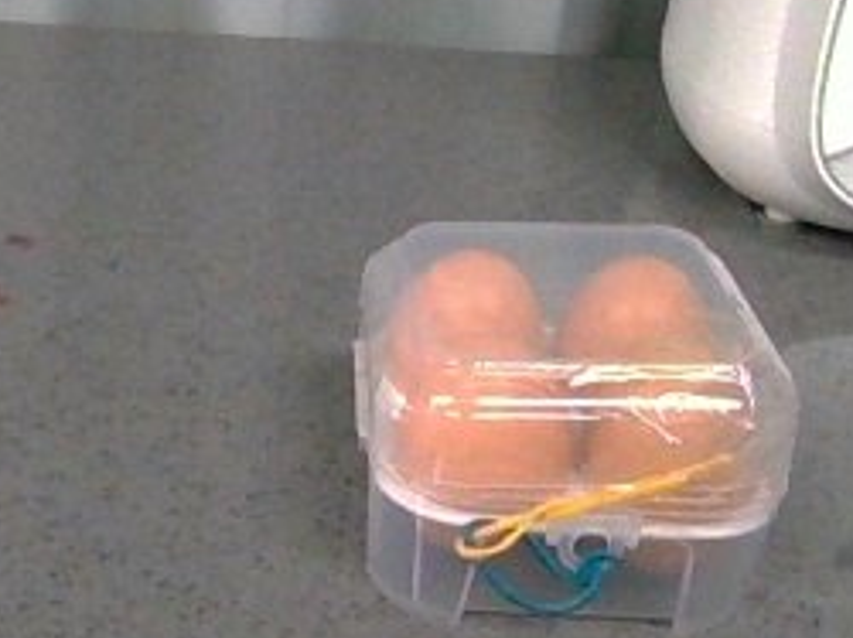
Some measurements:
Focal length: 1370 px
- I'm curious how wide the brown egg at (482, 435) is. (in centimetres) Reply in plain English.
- The breadth of the brown egg at (482, 435) is about 4.1 centimetres.
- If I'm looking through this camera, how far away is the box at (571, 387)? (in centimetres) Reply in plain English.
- The box at (571, 387) lies at roughly 31.5 centimetres from the camera.
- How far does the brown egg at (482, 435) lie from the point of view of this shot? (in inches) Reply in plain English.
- The brown egg at (482, 435) lies at roughly 12.2 inches from the camera.
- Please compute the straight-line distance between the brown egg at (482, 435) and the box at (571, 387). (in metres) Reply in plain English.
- As the crow flies, the brown egg at (482, 435) to the box at (571, 387) is 0.025 metres.
